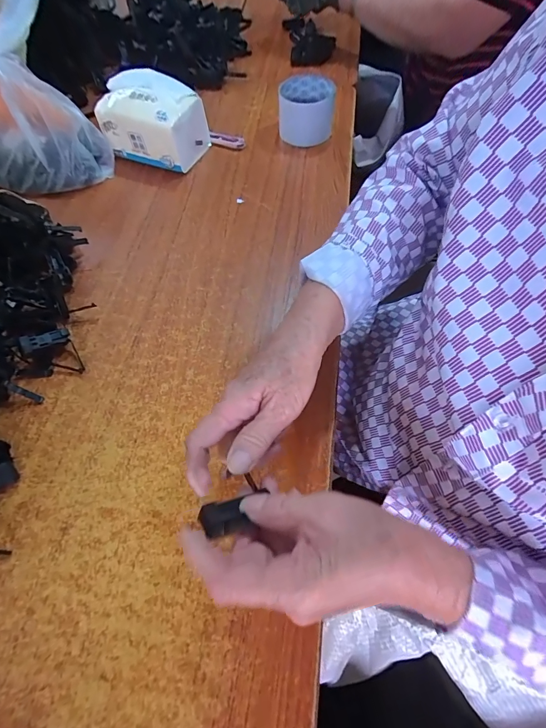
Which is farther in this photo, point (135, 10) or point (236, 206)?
point (135, 10)

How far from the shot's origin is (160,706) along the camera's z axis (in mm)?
247

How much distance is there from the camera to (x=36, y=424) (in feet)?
1.138

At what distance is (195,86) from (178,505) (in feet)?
2.290

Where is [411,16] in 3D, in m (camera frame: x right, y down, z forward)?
(0.231, -0.578, 0.576)

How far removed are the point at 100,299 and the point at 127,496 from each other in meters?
0.233

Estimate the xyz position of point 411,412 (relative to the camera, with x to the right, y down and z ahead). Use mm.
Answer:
(117, 41, 295)

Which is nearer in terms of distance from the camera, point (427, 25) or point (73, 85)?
point (427, 25)

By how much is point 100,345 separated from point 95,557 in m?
0.212

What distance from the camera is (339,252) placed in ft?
0.946

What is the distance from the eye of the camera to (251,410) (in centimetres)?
25.0

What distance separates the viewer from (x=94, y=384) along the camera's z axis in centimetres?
36.7

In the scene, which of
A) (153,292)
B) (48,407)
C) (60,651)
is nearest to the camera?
(60,651)

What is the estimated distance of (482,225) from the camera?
214mm

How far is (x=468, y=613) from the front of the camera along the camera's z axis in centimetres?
18.6

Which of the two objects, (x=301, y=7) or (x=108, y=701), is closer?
(x=108, y=701)

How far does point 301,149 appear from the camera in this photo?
0.541 m

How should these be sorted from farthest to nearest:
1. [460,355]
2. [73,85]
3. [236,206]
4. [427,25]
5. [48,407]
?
[73,85]
[427,25]
[236,206]
[48,407]
[460,355]

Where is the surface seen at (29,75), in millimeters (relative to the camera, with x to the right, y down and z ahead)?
(-305, -362, 434)

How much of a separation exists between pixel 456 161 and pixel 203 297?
0.924 ft

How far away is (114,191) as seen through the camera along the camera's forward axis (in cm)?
51.1

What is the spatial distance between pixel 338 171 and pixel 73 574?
0.568 meters

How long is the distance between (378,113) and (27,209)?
78.9 cm
